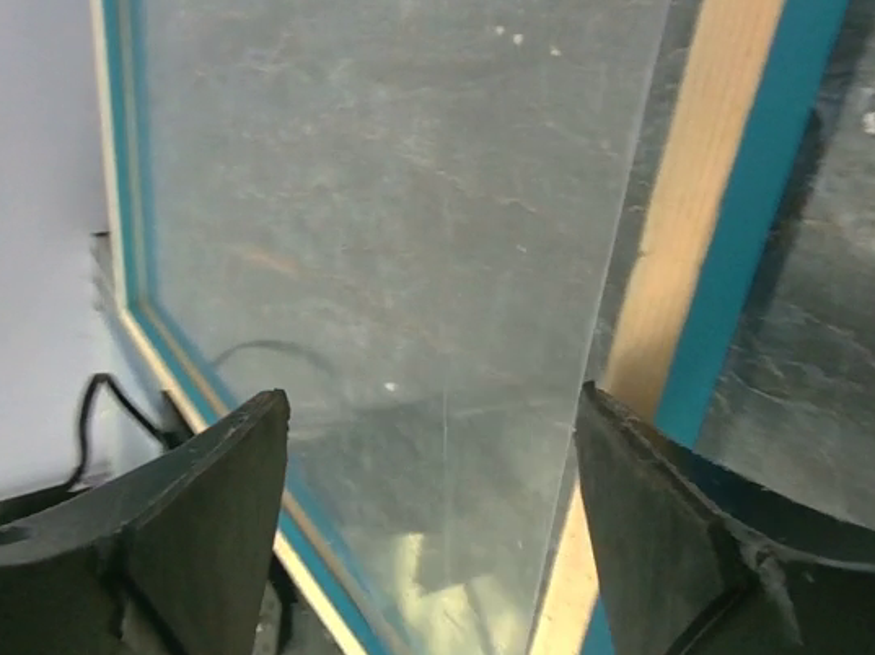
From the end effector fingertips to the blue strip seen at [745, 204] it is 7 cm.
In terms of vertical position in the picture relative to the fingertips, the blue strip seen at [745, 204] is further up.
